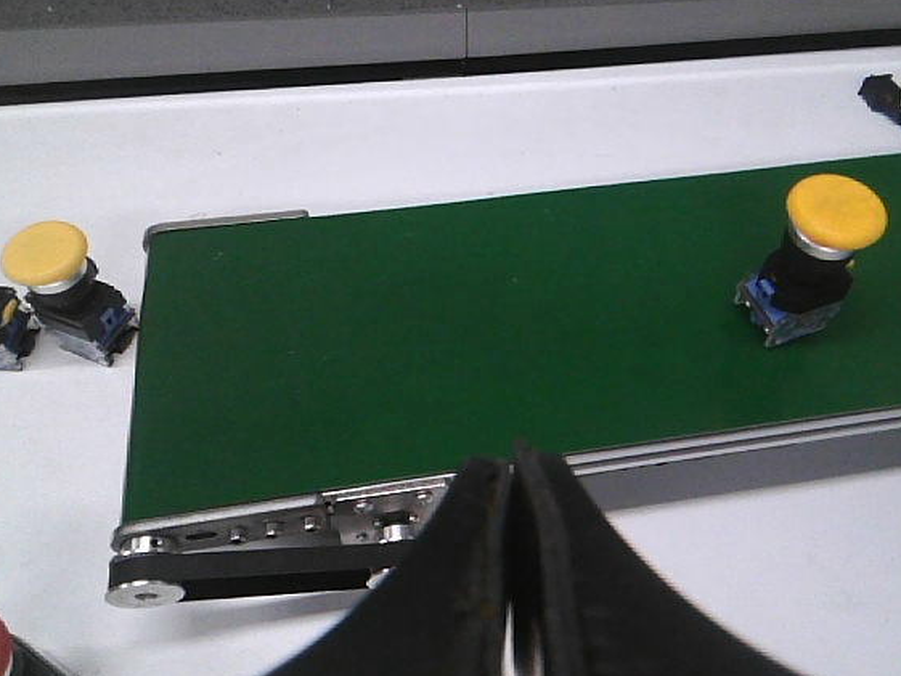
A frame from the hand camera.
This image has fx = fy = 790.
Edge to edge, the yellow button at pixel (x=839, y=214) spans 36 millimeters.
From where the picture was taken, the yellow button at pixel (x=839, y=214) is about 309 millimeters away.
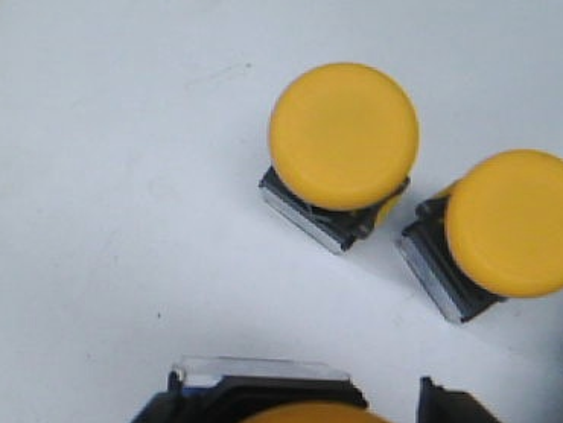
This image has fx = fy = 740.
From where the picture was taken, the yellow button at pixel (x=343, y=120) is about 186 millimeters away.
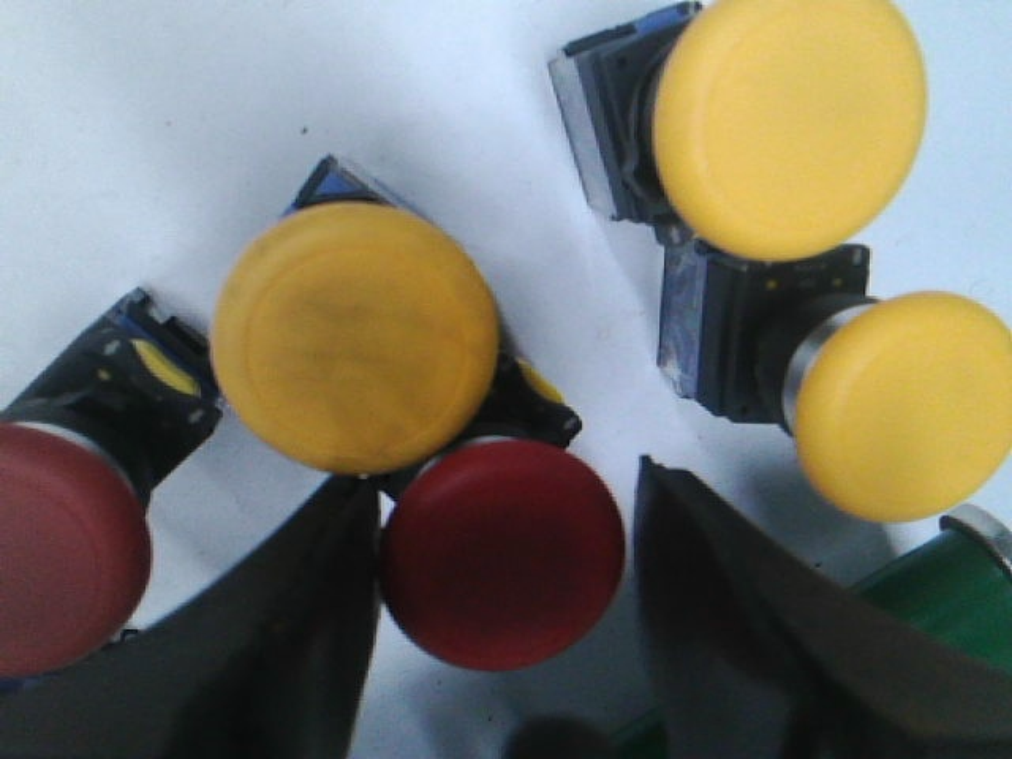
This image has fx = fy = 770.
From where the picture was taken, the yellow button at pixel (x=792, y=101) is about 103 millimeters away.
